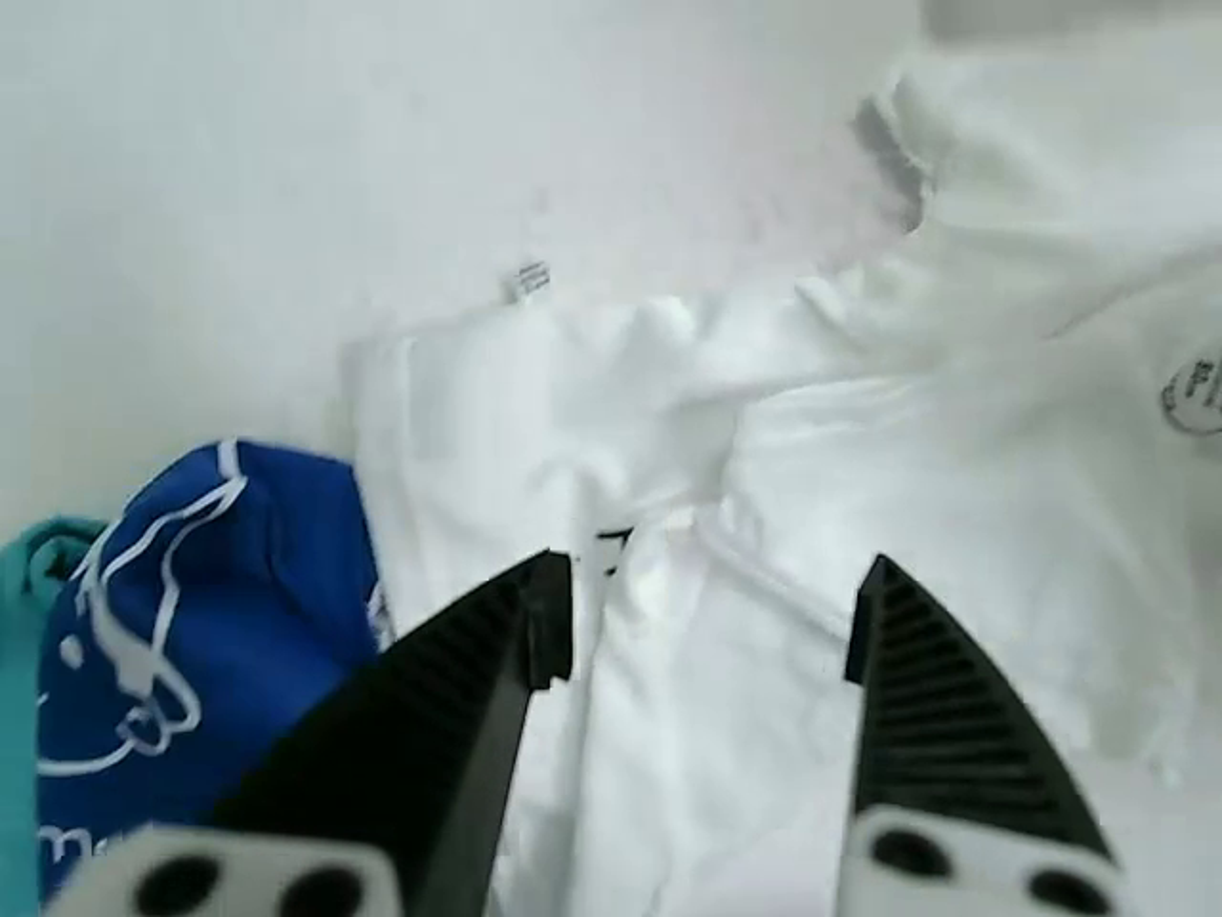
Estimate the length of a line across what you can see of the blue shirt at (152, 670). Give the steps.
Actual size ≈ 14.6 cm
Opposite edges: (37, 781), (354, 478)
Size in pixels = √((354 − 37)² + (781 − 478)²) = 439 px
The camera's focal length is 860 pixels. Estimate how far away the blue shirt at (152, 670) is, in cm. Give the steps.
Distance = focal length × actual size / size in pixels = 860 × 14.6 / 439 = 28.6 cm
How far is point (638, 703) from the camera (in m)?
0.283
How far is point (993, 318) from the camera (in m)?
0.251
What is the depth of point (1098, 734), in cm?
25.9
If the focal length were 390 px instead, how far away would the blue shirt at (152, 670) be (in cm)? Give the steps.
Distance = focal length × actual size / size in pixels = 390 × 14.6 / 439 = 13.0 cm
